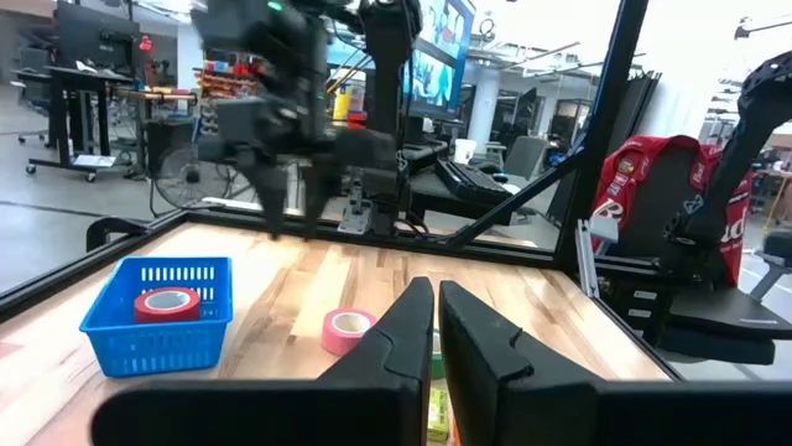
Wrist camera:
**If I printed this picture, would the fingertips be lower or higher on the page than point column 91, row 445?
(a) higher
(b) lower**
a

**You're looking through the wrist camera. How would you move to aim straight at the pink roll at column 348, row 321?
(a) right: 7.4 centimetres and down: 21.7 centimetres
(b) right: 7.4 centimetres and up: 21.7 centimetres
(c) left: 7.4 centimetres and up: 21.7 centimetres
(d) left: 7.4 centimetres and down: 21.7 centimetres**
d

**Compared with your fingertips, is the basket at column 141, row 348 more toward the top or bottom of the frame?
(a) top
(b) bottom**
b

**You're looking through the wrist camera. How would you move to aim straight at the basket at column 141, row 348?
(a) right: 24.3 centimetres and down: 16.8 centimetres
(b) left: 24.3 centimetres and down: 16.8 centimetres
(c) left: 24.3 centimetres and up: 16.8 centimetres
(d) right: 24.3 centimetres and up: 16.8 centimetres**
b

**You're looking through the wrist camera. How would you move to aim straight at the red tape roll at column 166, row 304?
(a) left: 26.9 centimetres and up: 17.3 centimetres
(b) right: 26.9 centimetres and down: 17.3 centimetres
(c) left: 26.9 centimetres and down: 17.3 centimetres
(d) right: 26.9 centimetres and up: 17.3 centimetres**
c

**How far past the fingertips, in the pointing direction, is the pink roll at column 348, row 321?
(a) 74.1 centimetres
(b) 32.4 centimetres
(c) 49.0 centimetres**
b

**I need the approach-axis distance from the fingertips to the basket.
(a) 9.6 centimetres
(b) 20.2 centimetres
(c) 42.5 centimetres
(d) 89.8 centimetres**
b

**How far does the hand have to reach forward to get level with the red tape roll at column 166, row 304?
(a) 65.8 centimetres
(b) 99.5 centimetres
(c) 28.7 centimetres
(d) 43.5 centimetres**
c

